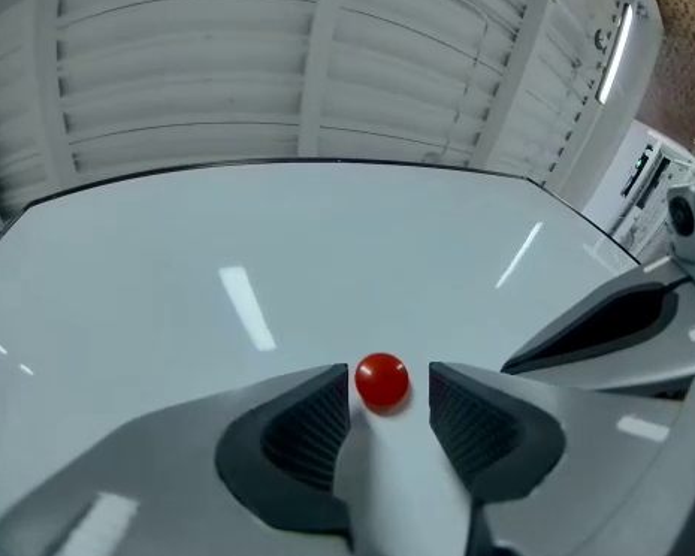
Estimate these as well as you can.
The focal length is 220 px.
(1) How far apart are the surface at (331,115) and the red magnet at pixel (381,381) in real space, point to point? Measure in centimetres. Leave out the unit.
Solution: 156.6
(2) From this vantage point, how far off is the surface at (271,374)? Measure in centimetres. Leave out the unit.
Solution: 12.2
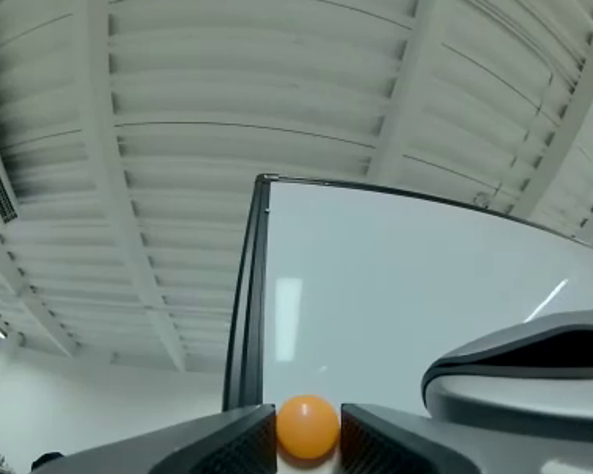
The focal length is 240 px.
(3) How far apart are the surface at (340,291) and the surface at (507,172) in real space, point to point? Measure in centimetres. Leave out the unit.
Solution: 226.2
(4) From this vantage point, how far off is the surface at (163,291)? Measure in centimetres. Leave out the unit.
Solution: 203.8
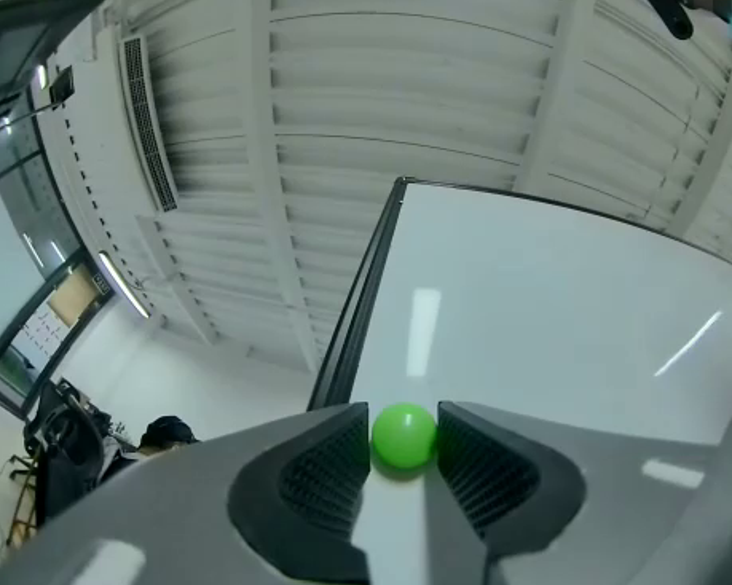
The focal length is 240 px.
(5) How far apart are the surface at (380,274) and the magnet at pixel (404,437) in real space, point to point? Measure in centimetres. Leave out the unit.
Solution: 11.7
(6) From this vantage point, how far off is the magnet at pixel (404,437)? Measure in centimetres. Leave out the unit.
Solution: 9.8
